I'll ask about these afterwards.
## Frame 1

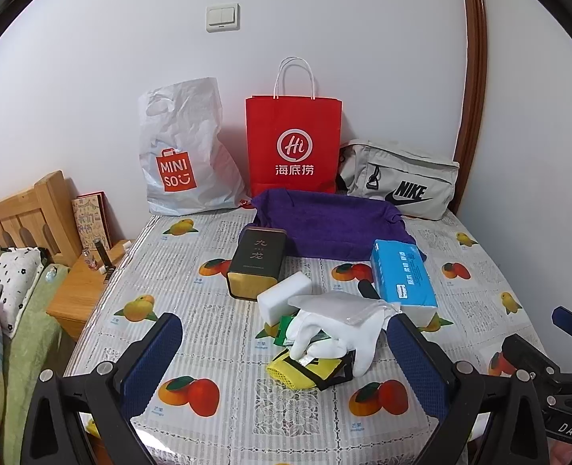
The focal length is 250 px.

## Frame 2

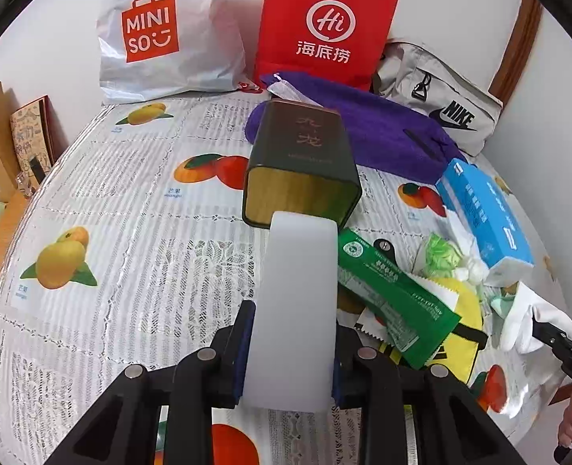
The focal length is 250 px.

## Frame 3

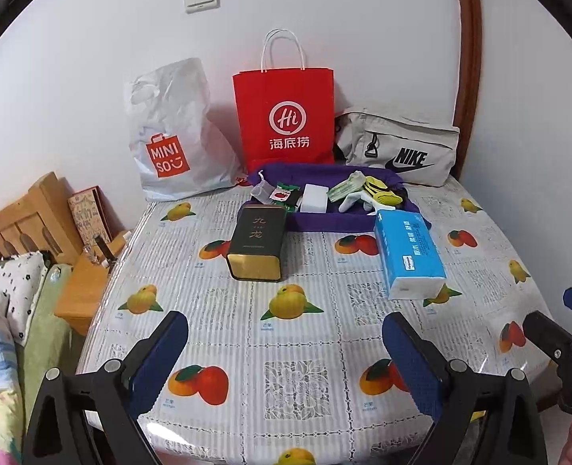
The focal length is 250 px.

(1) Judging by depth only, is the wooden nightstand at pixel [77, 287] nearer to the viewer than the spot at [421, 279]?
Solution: No.
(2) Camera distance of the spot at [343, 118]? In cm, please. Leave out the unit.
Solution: 57.8
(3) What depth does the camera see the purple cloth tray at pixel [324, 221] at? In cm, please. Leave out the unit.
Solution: 44.5
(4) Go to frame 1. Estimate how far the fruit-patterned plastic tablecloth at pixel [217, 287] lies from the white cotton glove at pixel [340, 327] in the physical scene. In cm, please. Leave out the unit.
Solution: 23.2
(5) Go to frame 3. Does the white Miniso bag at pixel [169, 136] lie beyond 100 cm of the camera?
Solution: No.
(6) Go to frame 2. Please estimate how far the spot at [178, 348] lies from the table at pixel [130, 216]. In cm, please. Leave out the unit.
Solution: 12.1
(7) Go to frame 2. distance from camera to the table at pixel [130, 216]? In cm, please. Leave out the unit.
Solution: 17.9
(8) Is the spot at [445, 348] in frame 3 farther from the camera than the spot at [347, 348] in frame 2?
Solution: Yes.
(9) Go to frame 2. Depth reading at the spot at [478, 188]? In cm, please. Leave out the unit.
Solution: 22.1
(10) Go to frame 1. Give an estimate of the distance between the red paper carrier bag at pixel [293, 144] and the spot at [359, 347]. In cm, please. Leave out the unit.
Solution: 47.2
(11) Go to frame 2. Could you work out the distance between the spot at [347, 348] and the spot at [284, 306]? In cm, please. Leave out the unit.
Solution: 3.1
